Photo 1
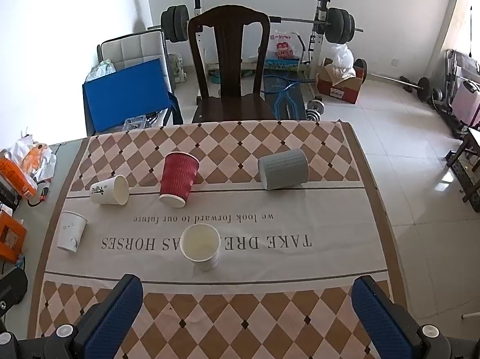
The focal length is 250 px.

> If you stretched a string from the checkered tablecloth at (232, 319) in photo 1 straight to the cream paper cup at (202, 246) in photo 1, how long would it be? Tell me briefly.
15 cm
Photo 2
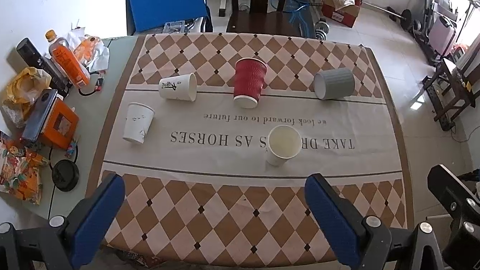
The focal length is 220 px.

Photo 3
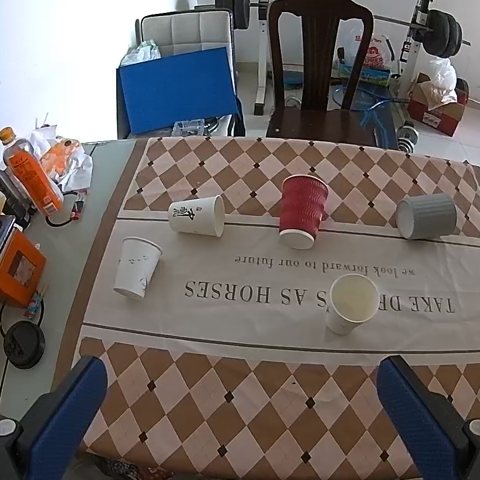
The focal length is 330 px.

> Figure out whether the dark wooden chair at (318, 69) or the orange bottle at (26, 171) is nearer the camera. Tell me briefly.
The orange bottle, I think.
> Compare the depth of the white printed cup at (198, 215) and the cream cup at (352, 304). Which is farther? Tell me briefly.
Looks like the white printed cup.
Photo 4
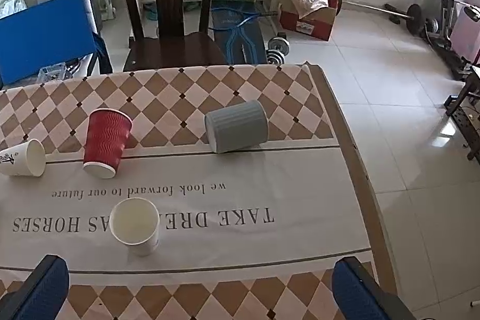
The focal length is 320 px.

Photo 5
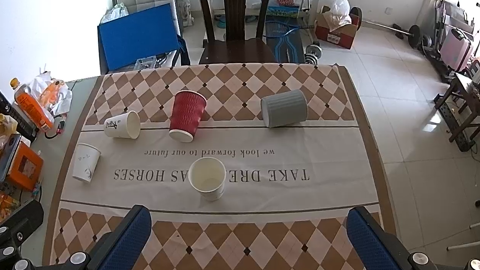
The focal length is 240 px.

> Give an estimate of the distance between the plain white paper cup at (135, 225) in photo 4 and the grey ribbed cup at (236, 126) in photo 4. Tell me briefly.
Looks like 25 cm.
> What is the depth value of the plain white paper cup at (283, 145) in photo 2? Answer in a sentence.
Its depth is about 44 cm.
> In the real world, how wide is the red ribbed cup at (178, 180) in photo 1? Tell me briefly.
Around 8 cm, I'd say.
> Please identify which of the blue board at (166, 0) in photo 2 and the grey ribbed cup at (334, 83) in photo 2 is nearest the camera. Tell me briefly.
The grey ribbed cup.
